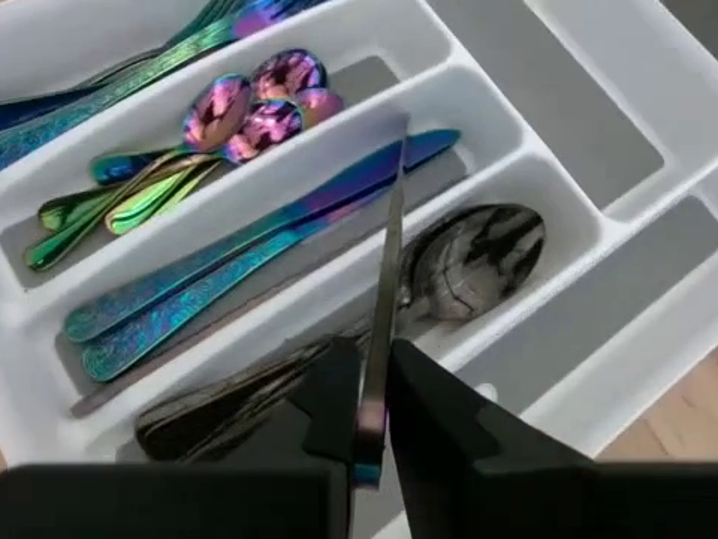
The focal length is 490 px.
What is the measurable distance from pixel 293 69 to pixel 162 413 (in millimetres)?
180

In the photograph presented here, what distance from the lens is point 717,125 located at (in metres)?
0.28

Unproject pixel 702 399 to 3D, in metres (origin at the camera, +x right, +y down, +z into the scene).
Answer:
(0.183, 0.070, 0.274)

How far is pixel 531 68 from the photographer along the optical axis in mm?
315

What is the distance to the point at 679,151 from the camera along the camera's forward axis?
296mm

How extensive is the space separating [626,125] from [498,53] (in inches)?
3.52

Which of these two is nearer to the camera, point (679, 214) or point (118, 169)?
point (118, 169)

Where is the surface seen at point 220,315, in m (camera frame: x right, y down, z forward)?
(-0.064, 0.021, 0.221)

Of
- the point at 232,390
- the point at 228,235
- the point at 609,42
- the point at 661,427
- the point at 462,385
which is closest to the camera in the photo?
the point at 462,385

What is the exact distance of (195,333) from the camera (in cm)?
21.7

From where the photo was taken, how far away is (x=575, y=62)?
1.050 ft

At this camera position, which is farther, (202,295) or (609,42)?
(609,42)

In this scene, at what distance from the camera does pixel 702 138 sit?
28.5 cm

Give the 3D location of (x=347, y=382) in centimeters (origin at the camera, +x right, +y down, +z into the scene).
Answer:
(-0.2, 1.9, 8.2)

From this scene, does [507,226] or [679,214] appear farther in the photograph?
[679,214]

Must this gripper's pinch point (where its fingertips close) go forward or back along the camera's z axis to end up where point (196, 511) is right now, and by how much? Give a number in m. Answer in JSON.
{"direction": "back", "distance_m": 0.075}

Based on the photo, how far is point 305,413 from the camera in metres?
0.07

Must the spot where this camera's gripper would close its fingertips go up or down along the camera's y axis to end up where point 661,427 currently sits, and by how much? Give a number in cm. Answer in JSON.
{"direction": "down", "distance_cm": 6.3}

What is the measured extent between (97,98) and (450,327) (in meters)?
0.20

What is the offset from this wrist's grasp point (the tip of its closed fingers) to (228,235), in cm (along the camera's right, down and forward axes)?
(-6.5, -3.6, 12.1)

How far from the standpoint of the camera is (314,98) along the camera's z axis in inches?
9.76

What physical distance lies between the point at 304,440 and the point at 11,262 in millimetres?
221

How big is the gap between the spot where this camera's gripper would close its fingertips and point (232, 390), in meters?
0.12

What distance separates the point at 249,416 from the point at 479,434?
159 millimetres

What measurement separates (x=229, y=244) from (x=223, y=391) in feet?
0.22

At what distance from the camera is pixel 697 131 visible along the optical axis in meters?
0.29

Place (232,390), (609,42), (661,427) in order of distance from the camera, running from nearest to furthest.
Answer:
(232,390)
(661,427)
(609,42)
